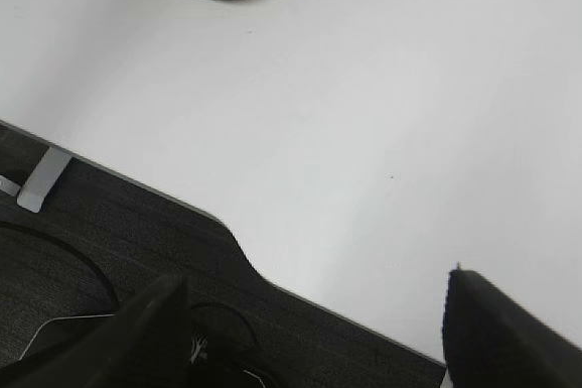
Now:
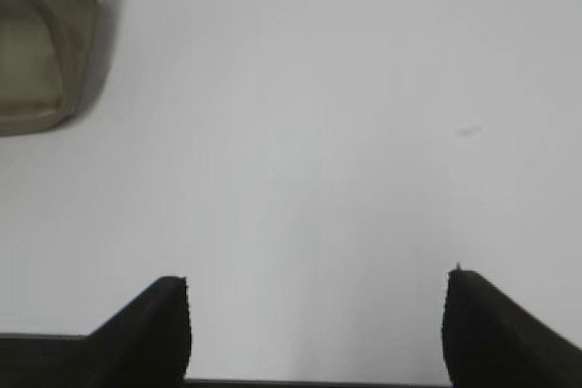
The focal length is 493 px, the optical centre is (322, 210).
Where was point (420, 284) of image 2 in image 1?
[549, 292]
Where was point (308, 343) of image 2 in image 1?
[410, 302]
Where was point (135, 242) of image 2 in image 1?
[276, 137]
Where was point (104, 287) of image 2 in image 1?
[236, 170]
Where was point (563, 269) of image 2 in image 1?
out of view
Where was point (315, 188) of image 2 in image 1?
[473, 150]
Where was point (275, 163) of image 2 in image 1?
[440, 108]
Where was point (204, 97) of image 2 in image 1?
[391, 10]
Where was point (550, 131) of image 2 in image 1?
out of view
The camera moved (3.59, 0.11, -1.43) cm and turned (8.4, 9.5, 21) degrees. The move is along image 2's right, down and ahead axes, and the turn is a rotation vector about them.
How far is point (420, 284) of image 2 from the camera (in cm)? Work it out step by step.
Same point in image 1: (549, 292)
Lens distortion: small
Corrected for the turn = (549, 292) rotated by (-8.4, -9.5, -21) degrees = (488, 289)
Parallax in x = 488 - 420 = 68 px
Pixels from centre = 488 - 322 = 166 px
Depth = (focal length * move right - pixels from centre * move ahead) / parallax = (493 * 3.59 - 166 * (-1.43)) / 68 = (1769.87 - (-237.38)) / 68 = 2007.25 / 68 = 29.5 cm
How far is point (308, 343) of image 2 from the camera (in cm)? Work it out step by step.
Same point in image 1: (410, 302)
Lens distortion: small
Corrected for the turn = (410, 302) rotated by (-8.4, -9.5, -21) degrees = (371, 351)
Parallax in x = 371 - 308 = 63 px
Pixels from centre = 371 - 322 = 49 px
Depth = (focal length * move right - pixels from centre * move ahead) / parallax = (493 * 3.59 - 49 * (-1.43)) / 63 = (1769.87 - (-70.07)) / 63 = 1839.94 / 63 = 29.2 cm
